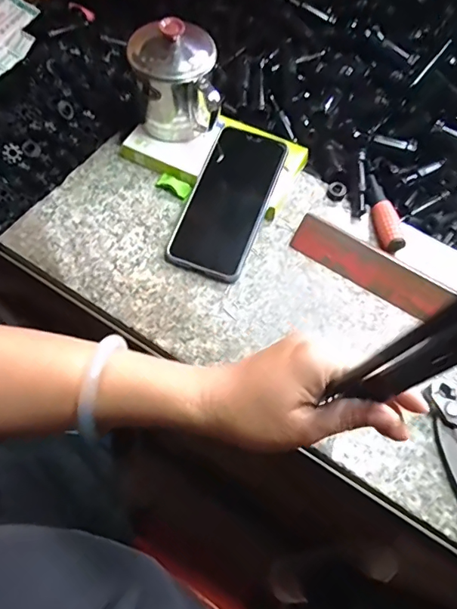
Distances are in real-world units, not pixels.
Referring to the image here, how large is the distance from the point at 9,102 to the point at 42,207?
159 millimetres

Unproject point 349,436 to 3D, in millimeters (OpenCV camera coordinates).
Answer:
(100, 109, 385)

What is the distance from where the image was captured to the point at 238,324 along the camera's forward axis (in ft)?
1.406

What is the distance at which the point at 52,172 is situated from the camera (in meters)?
0.500

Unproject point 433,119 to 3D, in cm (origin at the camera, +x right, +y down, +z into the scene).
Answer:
(22.0, -19.9, 51.3)

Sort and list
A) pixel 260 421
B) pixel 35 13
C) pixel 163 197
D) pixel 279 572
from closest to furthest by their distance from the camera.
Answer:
pixel 260 421, pixel 163 197, pixel 35 13, pixel 279 572

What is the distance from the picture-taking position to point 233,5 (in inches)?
25.43

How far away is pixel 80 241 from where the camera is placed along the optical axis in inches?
18.11

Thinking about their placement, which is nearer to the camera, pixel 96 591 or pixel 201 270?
pixel 96 591

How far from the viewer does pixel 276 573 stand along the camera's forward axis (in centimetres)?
94.0

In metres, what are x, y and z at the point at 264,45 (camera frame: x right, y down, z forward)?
(0.042, -0.310, 0.574)

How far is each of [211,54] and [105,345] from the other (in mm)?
318

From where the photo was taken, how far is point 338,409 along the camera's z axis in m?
0.271

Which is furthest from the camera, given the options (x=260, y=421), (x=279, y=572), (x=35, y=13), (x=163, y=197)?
(x=279, y=572)

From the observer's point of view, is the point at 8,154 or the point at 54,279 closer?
the point at 54,279

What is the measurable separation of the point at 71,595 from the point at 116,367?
0.434 feet

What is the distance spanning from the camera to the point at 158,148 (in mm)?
505

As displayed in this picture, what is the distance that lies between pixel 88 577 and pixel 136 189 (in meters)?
0.363

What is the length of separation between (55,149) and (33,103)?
0.071 meters

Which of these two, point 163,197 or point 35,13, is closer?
point 163,197

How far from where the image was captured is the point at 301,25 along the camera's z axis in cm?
56.6

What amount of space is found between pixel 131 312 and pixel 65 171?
0.190m

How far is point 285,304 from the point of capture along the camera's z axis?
0.444 meters
